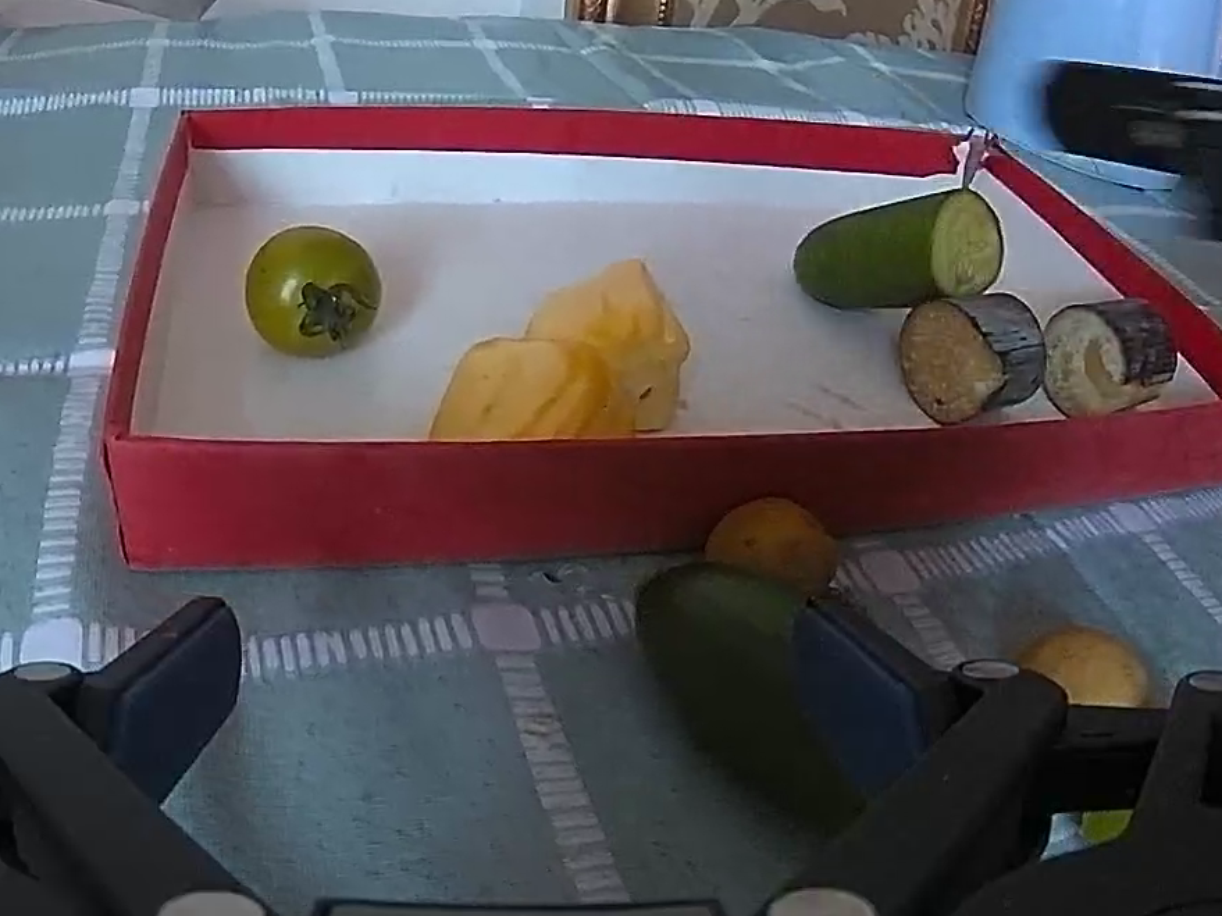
[INFO] the green tomato near (309, 282) grip opening: 3 centimetres
[INFO] further back: the green tomato near (309, 282) or the red box near (193, 502): the green tomato
